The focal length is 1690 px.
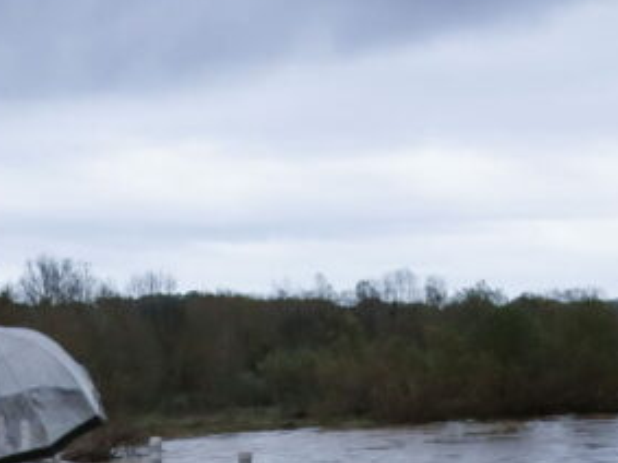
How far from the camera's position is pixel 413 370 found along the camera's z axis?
59767mm

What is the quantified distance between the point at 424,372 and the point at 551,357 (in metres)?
5.39

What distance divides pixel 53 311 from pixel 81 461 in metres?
35.3

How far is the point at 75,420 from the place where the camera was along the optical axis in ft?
23.1

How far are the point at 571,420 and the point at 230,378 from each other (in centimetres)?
2606

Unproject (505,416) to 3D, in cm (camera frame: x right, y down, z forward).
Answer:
(700, 658, 5977)

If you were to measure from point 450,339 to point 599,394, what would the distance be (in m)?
6.68

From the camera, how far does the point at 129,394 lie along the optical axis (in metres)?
66.8

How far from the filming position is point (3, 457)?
22.8 feet

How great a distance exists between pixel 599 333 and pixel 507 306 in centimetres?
435

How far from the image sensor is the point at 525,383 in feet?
199

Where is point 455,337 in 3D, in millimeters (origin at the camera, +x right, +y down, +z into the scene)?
(5242, 3797, 60298)

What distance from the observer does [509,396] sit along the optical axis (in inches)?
2371

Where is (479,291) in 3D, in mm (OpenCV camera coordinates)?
(6427, 2267, 63505)

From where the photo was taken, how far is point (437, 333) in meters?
61.1

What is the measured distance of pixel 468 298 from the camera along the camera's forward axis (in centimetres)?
6343

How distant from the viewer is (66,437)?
23.1ft
